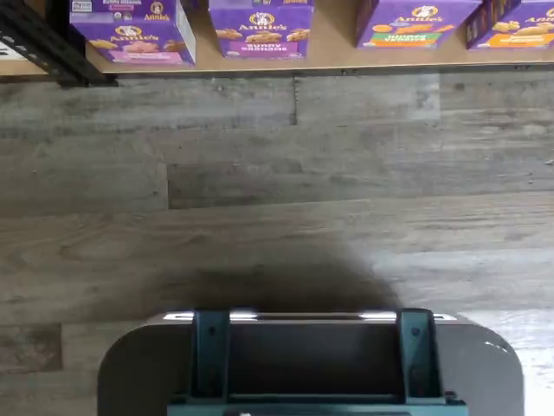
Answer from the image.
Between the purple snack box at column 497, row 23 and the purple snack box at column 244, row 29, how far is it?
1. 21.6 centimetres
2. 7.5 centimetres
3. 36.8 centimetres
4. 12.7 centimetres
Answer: 3
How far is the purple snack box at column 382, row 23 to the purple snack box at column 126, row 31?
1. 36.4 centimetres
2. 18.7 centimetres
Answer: 1
